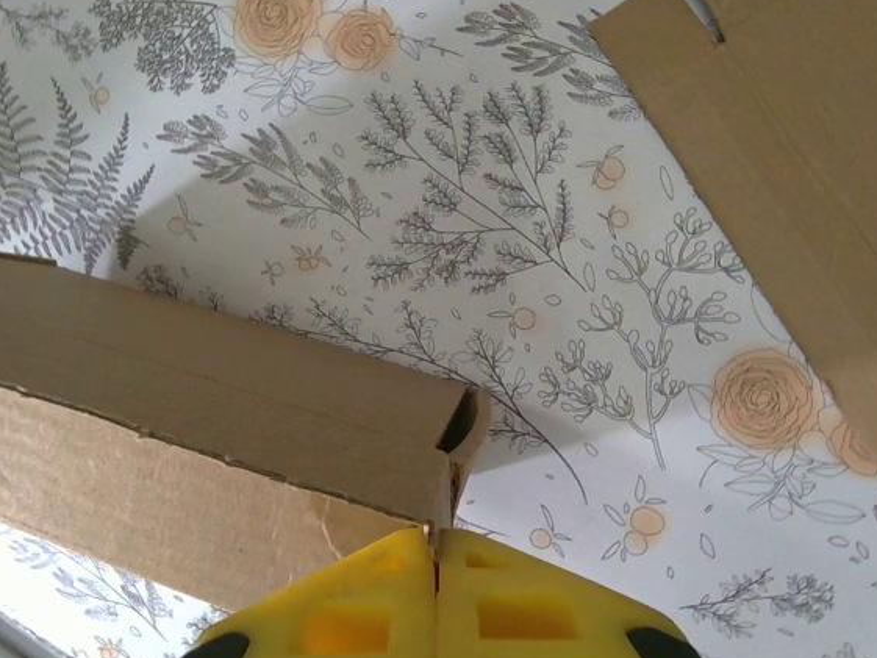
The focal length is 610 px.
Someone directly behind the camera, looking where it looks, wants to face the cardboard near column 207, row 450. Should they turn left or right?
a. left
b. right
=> a. left
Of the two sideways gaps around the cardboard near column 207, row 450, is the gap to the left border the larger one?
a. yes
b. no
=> b. no
